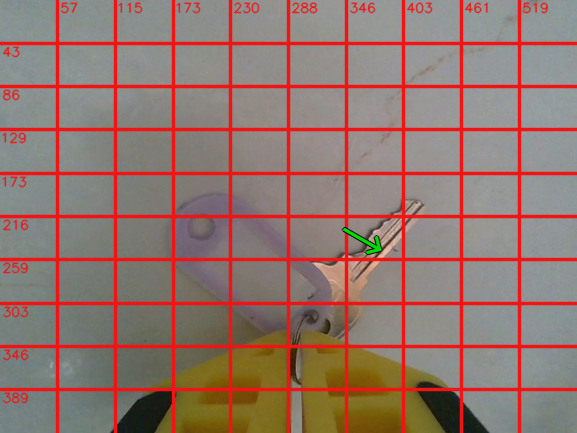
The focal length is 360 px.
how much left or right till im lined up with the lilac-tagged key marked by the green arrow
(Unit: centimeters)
Right by 2.5cm

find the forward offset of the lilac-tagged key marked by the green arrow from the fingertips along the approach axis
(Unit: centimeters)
2.2cm

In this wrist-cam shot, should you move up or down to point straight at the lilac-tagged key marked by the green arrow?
Up

